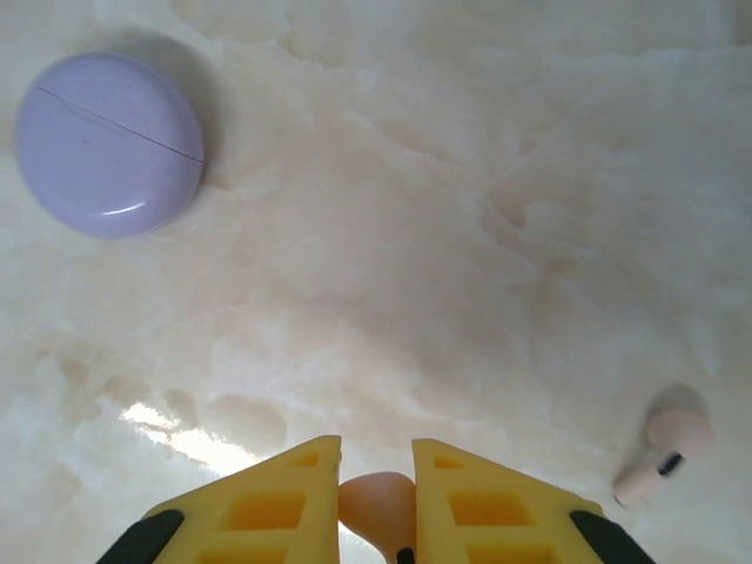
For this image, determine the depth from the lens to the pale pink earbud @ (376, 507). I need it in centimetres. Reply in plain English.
In camera coordinates, the pale pink earbud @ (376, 507) has a depth of 8.6 cm.

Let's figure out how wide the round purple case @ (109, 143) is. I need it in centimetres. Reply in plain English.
In reality, the round purple case @ (109, 143) is 4.8 cm wide.

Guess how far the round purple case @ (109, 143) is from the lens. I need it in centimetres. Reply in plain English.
The estimated depth of the round purple case @ (109, 143) from the camera is 11.8 cm.

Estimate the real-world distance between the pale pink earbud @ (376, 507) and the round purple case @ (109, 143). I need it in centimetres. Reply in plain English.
Going straight from the pale pink earbud @ (376, 507) to the round purple case @ (109, 143) covers 10.9 cm.

